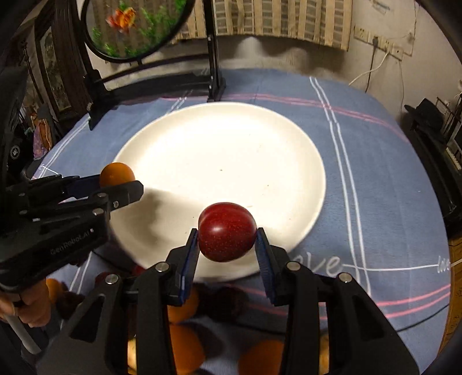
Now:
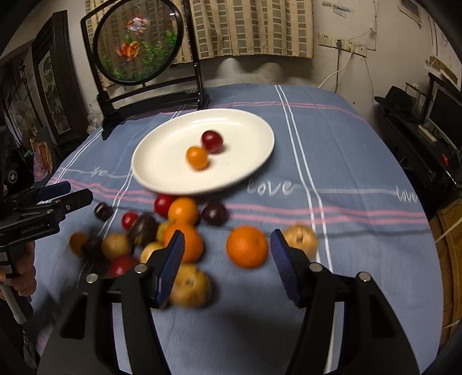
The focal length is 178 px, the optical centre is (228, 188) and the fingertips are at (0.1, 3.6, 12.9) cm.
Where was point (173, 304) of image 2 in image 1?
out of view
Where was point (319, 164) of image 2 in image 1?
[373, 220]
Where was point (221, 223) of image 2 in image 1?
[234, 320]
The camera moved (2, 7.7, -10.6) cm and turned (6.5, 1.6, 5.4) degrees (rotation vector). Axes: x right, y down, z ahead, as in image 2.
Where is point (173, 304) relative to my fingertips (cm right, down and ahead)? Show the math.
Same point in image 1: out of view, so can't triangulate
Depth ≈ 15.0 cm
Right of the camera ≈ -5.7 cm
Down from the camera ≈ 12.1 cm
From the fingertips = (right, down, depth) - fingertips = (-5.7, 12.1, 15.0) - (0.1, 3.6, 12.9) = (-5.8, 8.5, 2.1) cm
Would the fingertips close on that exact spot? no
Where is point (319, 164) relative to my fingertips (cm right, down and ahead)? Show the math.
Same point in image 1: (373, 220)
Lens distortion: too large to triangulate
Depth ≈ 25.4 cm
Right of the camera ≈ 14.4 cm
Down from the camera ≈ -3.8 cm
From the fingertips = (right, down, depth) - fingertips = (14.4, -3.8, 25.4) - (0.1, 3.6, 12.9) = (14.3, -7.4, 12.5) cm
Would the fingertips close on that exact spot? no
